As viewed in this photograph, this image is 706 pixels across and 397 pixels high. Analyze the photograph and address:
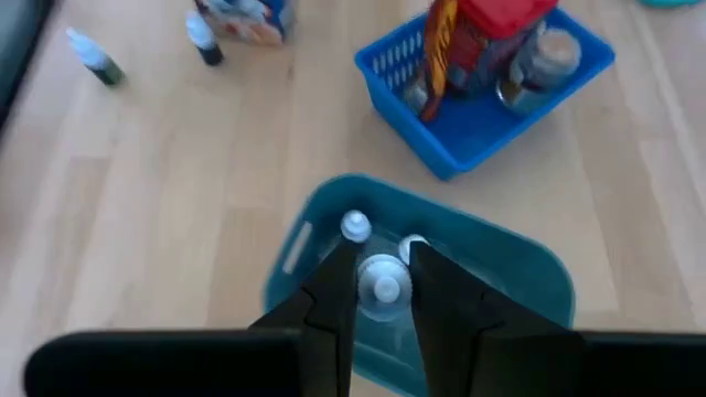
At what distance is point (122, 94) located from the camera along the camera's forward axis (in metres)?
0.307

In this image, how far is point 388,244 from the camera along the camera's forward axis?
255mm

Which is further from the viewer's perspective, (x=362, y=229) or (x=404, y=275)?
(x=362, y=229)

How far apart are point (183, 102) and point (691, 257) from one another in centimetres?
41.0

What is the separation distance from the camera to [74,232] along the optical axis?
26.3 cm

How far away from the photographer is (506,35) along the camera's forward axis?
226mm

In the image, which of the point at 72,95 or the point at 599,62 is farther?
the point at 72,95

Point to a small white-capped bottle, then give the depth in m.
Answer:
(384, 279), 0.088 m

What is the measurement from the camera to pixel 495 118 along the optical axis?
0.296m

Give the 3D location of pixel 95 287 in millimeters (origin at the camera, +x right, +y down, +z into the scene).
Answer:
(-179, 63, 249)

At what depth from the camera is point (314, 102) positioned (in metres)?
0.303

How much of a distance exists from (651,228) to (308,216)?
254 mm

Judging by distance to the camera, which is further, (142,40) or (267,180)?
(142,40)

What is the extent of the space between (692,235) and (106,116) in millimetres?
469

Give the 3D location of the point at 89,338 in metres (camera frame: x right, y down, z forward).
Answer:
(-0.025, 0.014, 0.034)

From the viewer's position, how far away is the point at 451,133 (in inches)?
11.45

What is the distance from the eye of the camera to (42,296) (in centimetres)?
24.7

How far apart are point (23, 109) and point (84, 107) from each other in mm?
51
